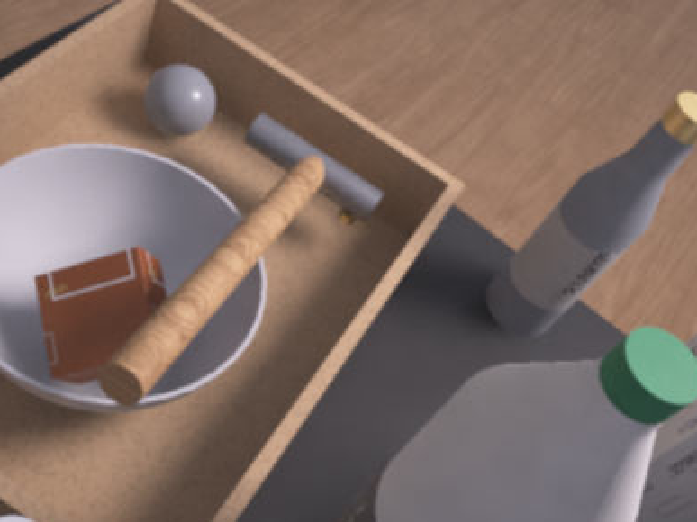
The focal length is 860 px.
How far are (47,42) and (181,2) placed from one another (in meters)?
0.125

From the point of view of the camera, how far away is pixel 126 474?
52.0 cm

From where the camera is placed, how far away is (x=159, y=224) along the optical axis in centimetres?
60.5

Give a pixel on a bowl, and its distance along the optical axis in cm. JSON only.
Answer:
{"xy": [81, 224], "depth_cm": 59.3}

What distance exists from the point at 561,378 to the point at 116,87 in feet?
1.689

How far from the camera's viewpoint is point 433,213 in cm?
64.7

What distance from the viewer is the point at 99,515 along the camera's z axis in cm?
50.0

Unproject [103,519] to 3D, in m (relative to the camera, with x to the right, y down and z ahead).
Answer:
(-0.147, 0.155, 0.499)

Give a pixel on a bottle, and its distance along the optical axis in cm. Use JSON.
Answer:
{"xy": [487, 506], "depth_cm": 32.2}

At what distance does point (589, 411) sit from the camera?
303mm

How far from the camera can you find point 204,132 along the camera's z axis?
0.717 meters

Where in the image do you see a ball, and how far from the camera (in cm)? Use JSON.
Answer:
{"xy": [179, 99], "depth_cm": 66.1}

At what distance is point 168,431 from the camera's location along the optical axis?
21.54 inches

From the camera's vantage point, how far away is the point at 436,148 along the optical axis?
1.863 meters

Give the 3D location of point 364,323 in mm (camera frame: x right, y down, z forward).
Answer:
(10, 41, 563)

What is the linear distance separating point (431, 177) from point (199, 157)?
189 millimetres
